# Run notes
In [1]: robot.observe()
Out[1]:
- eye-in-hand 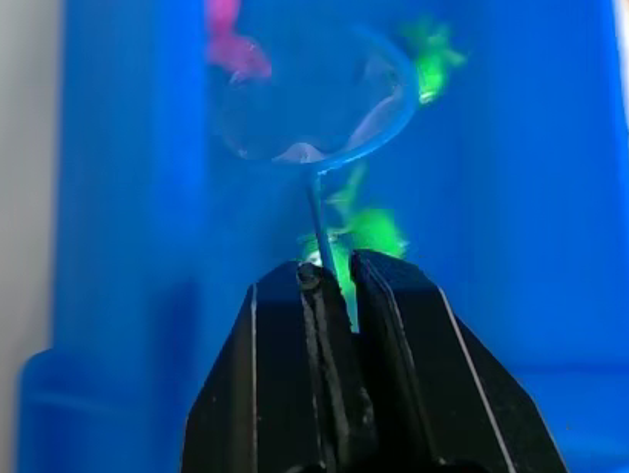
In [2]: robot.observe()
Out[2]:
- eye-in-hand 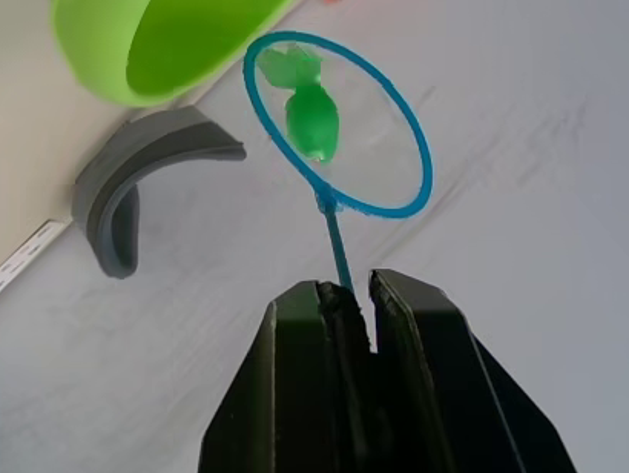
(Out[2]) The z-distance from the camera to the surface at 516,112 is sixty-one centimetres.
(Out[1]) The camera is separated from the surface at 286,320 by seven centimetres.
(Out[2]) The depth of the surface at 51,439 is sixty centimetres.
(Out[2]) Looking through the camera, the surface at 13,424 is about sixty centimetres away.
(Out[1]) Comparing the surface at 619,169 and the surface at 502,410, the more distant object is the surface at 619,169.
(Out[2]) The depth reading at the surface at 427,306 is eight centimetres.
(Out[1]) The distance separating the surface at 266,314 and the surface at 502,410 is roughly three centimetres.
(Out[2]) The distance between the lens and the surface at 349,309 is eight centimetres.
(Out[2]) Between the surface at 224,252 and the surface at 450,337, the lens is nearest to the surface at 450,337.
